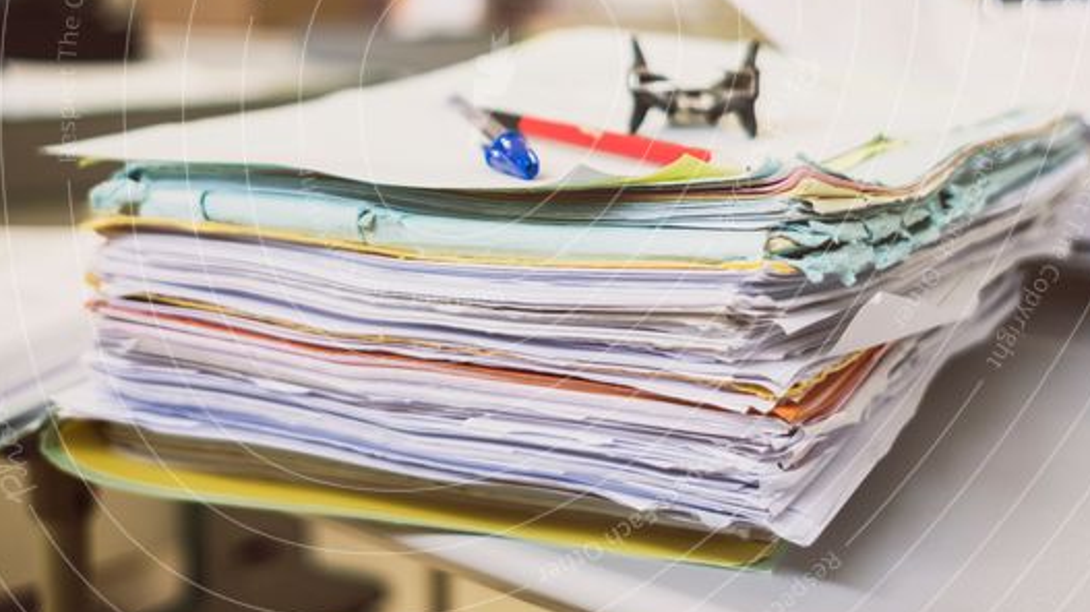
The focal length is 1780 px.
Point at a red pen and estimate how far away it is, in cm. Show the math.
Pixel: (602, 139)
Opposite edges: (487, 112), (712, 160)
Size in the image = sqrt((712 - 487)^2 + (160 - 112)^2) = 230 px
Real size: about 8.3 cm
Distance = focal length * real size / size in the image = 1780 * 8.3 / 230 = 64.2 cm
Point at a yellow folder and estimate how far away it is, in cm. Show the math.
Pixel: (383, 507)
Opposite edges: (42, 451), (768, 557)
Size in the image = sqrt((768 - 42)^2 + (557 - 451)^2) = 734 px
Real size: about 23.7 cm
Distance = focal length * real size / size in the image = 1780 * 23.7 / 734 = 57.5 cm
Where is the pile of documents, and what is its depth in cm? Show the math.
Pixel: (559, 286)
Opposite edges: (104, 311), (1055, 253)
Size in the image = sqrt((1055 - 104)^2 + (311 - 253)^2) = 953 px
Real size: about 30.9 cm
Distance = focal length * real size / size in the image = 1780 * 30.9 / 953 = 57.7 cm
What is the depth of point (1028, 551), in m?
0.554
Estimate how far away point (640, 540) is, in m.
0.551
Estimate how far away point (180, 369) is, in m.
0.609
